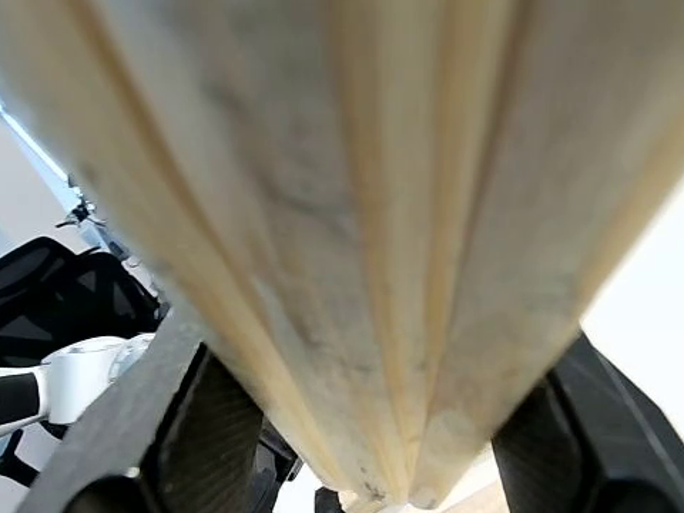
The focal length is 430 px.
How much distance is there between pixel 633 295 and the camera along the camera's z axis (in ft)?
1.120

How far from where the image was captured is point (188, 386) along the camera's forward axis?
6.3cm

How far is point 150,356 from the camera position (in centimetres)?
6.7

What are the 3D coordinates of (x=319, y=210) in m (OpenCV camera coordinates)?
(-0.002, -0.005, 0.047)

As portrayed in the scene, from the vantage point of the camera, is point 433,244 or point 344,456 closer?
point 433,244

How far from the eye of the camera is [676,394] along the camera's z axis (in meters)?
0.266

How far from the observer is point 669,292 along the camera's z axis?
32.4 centimetres

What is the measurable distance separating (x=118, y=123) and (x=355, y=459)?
0.074 meters

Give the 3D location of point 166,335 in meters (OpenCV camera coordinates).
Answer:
(-0.027, 0.012, 0.070)

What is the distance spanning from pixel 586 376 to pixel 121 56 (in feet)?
0.222

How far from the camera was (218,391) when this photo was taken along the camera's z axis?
0.067 m

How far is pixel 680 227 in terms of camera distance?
36.6 cm

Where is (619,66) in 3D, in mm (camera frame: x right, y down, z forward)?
(24, -16, 35)

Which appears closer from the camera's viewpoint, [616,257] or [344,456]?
[616,257]

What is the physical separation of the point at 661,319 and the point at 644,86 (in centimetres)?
35.5

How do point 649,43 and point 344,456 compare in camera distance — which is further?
point 344,456

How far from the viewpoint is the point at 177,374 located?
0.064 meters

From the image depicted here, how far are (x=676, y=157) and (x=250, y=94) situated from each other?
0.135ft

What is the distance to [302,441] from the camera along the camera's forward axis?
8.7 cm
